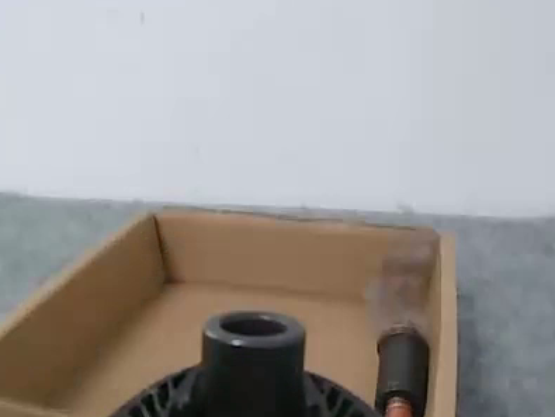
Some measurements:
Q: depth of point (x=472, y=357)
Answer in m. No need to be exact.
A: Depth: 0.27m.
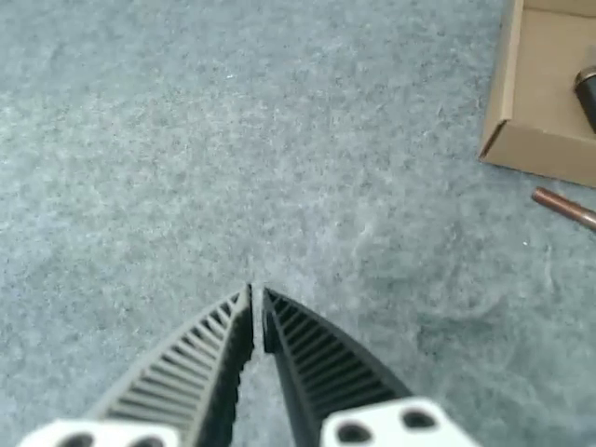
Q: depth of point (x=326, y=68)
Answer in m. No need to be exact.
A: Depth: 0.27m.
